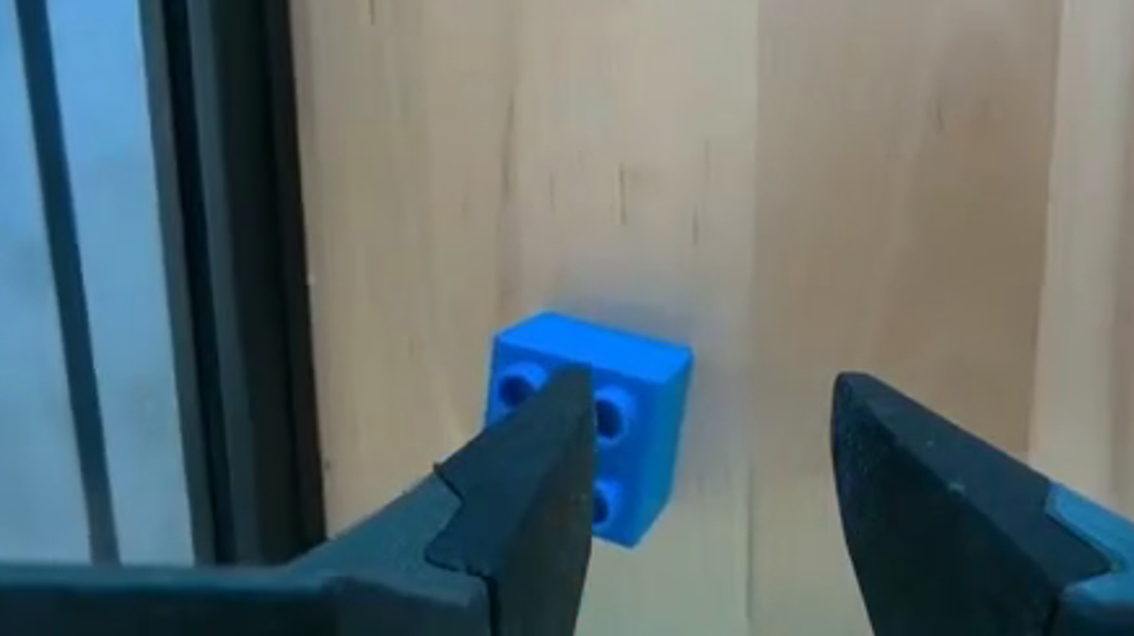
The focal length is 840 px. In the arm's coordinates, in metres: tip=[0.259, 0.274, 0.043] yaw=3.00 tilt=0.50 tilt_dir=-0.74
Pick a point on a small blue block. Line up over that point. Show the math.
Small blue block: at (642, 367)
Where the gripper would land: (797, 356)
Offset right in the picture ≈ -0.022 m
Offset up in the picture ≈ -0.001 m
Picture right, in the arm's axes = (cos(yaw), sin(yaw)) = (cos(3.00), sin(3.00)) = (-0.990, 0.141)
Picture up, in the arm's axes = (-sin(yaw), cos(yaw)) = (-0.141, -0.990)
Move = offset right × picture right + offset up × picture up = -0.022 × (-0.990, 0.141) + (-0.001) × (-0.141, -0.990) = (0.022, -0.002) m
Target = tip + move = (0.259, 0.274) + (0.022, -0.002) = (0.281, 0.272) m
Length of the move = √(0.022² + (-0.002)²) = 0.022 m
Lined up before the move (within 0.02 m)? 0.022 ≥ 0.02, so no
